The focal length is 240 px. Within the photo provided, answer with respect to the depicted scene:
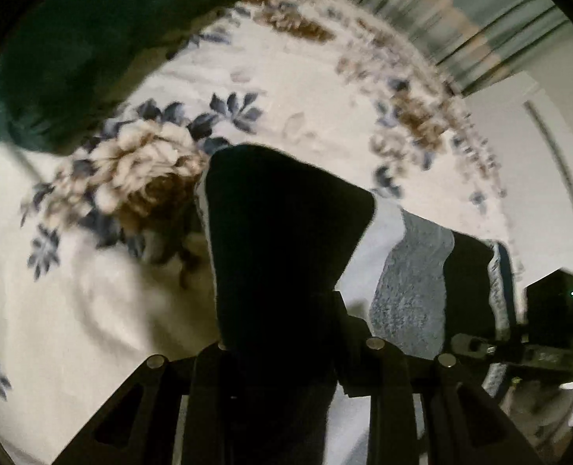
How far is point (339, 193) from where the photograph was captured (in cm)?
12.8

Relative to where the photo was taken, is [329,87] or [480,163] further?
[480,163]

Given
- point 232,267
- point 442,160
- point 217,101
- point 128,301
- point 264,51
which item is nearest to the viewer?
point 232,267

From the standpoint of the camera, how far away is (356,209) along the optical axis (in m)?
0.128

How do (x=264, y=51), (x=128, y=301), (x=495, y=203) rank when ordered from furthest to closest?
1. (x=495, y=203)
2. (x=264, y=51)
3. (x=128, y=301)

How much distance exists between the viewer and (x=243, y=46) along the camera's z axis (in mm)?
232

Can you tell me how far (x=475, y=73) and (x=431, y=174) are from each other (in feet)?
3.700

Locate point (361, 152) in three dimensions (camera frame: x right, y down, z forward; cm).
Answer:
(8.7, -9.4, 25.8)

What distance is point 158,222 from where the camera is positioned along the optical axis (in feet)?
0.494

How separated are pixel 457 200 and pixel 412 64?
1.512 ft

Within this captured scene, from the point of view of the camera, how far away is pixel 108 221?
13.4cm

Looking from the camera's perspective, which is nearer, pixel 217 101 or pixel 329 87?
pixel 217 101

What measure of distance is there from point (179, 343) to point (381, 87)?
1.447ft

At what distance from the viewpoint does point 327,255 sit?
4.56 inches

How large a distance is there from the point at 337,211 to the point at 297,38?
1.081ft

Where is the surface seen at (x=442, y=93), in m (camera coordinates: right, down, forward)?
(0.482, -0.442, 0.536)

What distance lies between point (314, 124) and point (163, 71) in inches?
6.93

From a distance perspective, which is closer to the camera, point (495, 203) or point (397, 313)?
point (397, 313)

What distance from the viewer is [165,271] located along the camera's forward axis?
14.5cm

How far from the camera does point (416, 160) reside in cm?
30.9

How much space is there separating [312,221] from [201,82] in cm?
19.5

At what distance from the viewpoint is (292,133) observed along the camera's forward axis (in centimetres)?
22.2

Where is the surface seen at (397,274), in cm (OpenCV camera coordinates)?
(7.6, 2.9, 15.0)
